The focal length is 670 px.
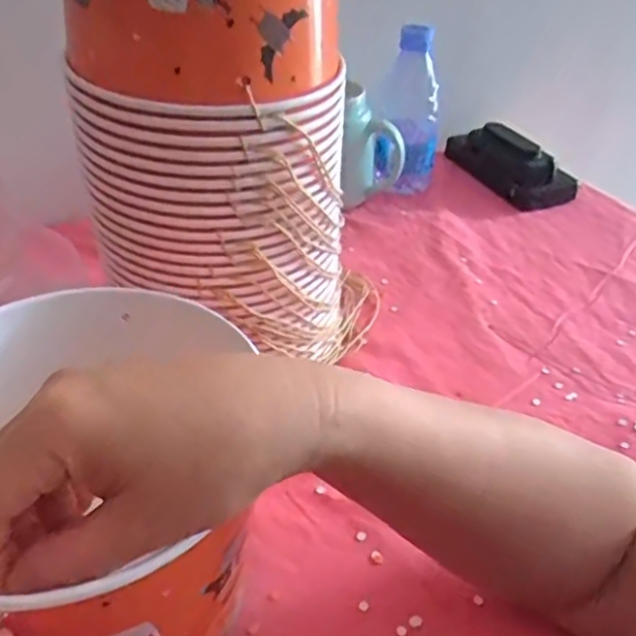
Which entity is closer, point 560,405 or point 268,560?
point 268,560

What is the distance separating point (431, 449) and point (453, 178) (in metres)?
0.58

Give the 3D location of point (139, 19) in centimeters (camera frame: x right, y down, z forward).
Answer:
(-8.4, -14.0, 31.3)

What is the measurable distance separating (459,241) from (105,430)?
1.608ft

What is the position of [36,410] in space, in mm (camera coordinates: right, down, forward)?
(-84, 28, 199)

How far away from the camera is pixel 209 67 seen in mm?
321

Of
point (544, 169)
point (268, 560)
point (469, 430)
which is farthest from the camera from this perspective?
point (544, 169)

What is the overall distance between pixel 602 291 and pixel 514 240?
10.0cm

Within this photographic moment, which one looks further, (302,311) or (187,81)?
(302,311)

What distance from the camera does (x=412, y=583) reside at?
358mm

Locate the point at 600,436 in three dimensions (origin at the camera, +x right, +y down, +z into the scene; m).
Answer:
(0.189, 0.080, 0.446)

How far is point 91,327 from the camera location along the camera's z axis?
33.3cm

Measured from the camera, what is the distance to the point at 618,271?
0.62 meters

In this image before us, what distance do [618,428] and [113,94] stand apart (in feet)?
1.23

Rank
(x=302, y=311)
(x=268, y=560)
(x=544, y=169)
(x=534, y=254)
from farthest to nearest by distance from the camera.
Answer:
(x=544, y=169)
(x=534, y=254)
(x=302, y=311)
(x=268, y=560)

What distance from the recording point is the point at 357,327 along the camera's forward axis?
520 mm

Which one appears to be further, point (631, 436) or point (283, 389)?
point (631, 436)

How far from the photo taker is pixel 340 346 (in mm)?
501

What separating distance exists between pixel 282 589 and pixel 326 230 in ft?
0.69

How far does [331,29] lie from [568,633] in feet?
1.12

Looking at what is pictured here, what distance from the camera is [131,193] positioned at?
370 mm

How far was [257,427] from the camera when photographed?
0.21 m

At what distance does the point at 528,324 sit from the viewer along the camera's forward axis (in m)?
0.54
